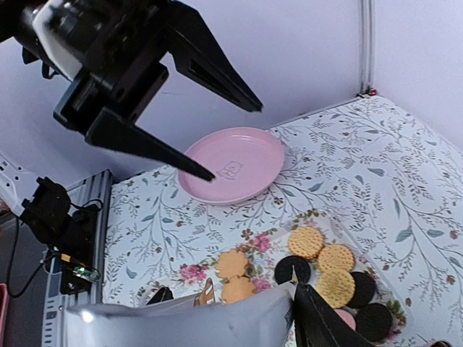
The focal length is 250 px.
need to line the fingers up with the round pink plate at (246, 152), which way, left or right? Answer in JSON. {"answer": "right"}
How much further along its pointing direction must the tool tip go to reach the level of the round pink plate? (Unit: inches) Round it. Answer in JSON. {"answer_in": 15}
